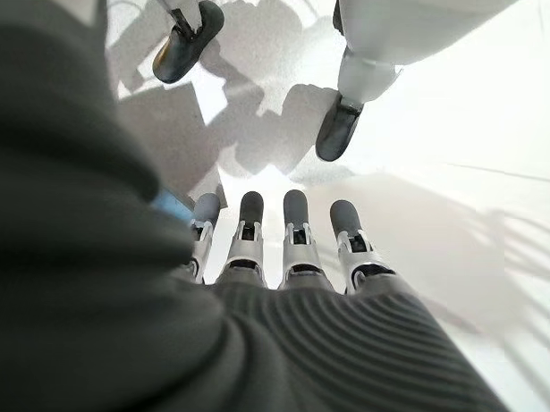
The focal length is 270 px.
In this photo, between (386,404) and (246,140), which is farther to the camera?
(246,140)

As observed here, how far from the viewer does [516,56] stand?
551mm

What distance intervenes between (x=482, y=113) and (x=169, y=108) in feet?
2.136

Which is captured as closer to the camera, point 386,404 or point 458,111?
point 386,404

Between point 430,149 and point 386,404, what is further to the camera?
point 430,149

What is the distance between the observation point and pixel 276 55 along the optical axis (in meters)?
0.549

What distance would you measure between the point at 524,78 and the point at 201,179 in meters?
0.686

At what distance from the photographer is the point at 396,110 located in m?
0.585

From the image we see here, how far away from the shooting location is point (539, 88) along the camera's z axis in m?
0.553

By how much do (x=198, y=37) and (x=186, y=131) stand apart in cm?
18.8

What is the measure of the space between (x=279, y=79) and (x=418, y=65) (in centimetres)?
28.2

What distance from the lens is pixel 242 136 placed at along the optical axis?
0.586 m

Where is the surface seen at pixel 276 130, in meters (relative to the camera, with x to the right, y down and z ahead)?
(0.003, -0.164, 0.578)

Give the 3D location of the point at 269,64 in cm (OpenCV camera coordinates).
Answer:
(-1.2, -29.1, 55.3)

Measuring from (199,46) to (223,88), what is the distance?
0.295 feet

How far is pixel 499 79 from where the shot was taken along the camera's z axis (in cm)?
56.0

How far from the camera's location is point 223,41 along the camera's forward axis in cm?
55.0

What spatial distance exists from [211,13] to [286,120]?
247 millimetres

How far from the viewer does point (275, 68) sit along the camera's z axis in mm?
553

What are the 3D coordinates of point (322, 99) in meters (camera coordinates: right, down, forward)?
(0.095, -0.218, 0.557)

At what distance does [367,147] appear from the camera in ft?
1.976
